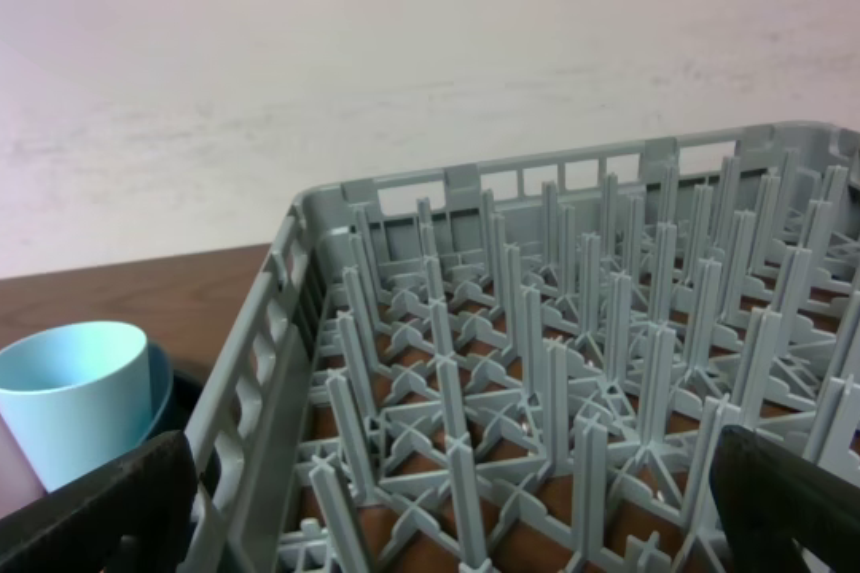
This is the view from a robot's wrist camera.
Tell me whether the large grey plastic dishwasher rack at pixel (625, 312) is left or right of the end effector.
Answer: right
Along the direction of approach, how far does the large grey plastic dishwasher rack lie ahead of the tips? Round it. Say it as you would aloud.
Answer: twenty-one centimetres
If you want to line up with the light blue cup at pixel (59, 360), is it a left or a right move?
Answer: left
